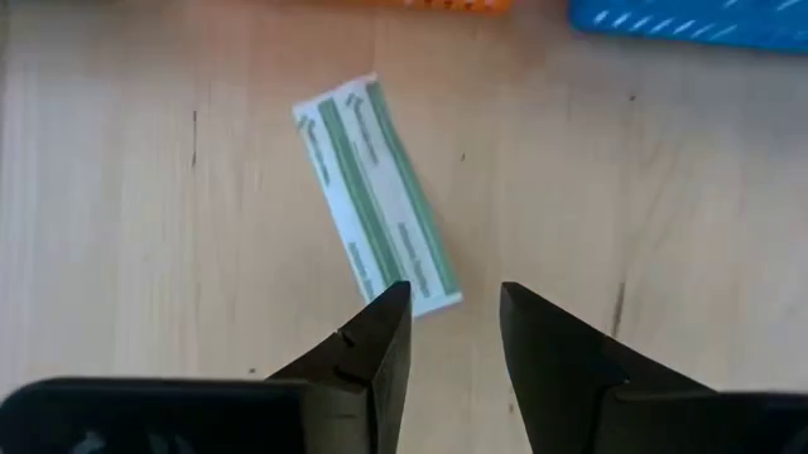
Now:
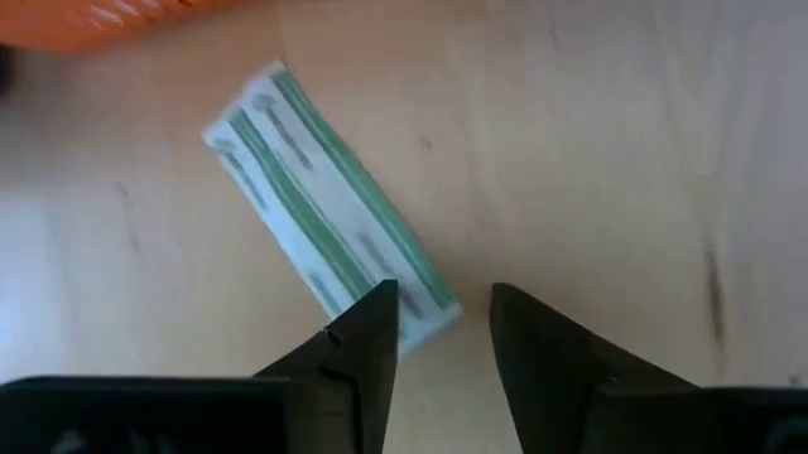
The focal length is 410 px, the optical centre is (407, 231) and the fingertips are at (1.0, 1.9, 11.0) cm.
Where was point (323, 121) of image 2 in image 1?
[396, 133]
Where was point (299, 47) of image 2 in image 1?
[389, 62]
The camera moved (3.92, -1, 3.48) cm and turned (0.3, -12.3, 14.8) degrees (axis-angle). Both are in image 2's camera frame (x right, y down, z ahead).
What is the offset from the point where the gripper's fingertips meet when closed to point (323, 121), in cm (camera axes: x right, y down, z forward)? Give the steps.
Same point in image 1: (396, 133)
Lens distortion: small
Corrected for the turn = (396, 133) rotated by (-0.3, 12.3, -14.8) degrees = (459, 129)
Parallax in x = 459 - 323 = 136 px
Pixels from centre = 459 - 407 = 52 px
Depth = (focal length * move right - pixels from centre * move ahead) / parallax = (410 * 3.92 - 52 * 3.48) / 136 = (1607.2 - 180.96) / 136 = 1426.24 / 136 = 10.5 cm
Right of the camera = (x - centre x) * depth / focal length = (323 - 407) * 10.5 / 410 = -2.2 cm
Down from the camera = (y - centre y) * depth / focal length = (121 - 231) * 10.5 / 410 = -2.8 cm
Offset = (right, down, depth) - fingertips = (-2.2, -2.8, 10.5) - (1.0, 1.9, 11.0) = (-3.2, -4.7, -0.5) cm
Would closing now pinch that exact spot? no
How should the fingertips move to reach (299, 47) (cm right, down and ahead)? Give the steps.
Same point in image 1: (389, 62)
Lens distortion: small
Corrected for the turn = (389, 62) rotated by (-0.3, 12.3, -14.8) degrees = (434, 63)
Parallax in x = 434 - 299 = 135 px
Pixels from centre = 434 - 407 = 27 px
Depth = (focal length * move right - pixels from centre * move ahead) / parallax = (410 * 3.92 - 27 * 3.48) / 135 = (1607.2 - 93.96) / 135 = 1513.24 / 135 = 11.2 cm
Right of the camera = (x - centre x) * depth / focal length = (299 - 407) * 11.2 / 410 = -3.0 cm
Down from the camera = (y - centre y) * depth / focal length = (47 - 231) * 11.2 / 410 = -5.0 cm
Offset = (right, down, depth) - fingertips = (-3.0, -5.0, 11.2) - (1.0, 1.9, 11.0) = (-4.0, -6.9, 0.2) cm
Would closing now pinch that exact spot? no
